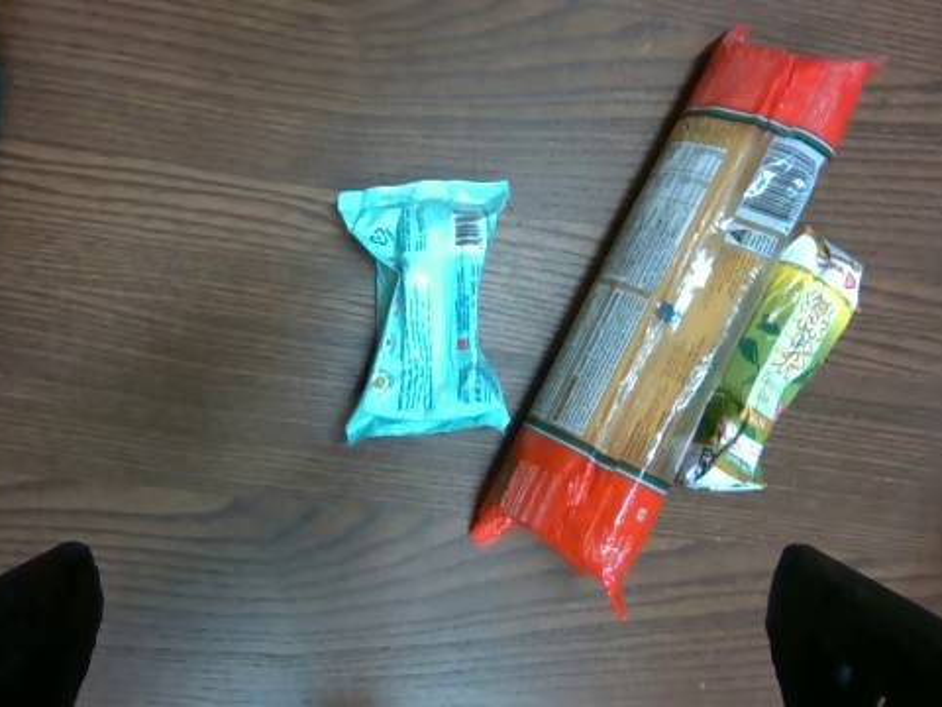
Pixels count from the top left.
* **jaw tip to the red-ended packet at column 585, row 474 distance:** 21.7cm
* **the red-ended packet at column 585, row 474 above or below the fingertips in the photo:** above
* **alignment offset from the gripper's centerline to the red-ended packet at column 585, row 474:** 7.6cm right / 10.8cm down
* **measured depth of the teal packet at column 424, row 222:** 30.2cm
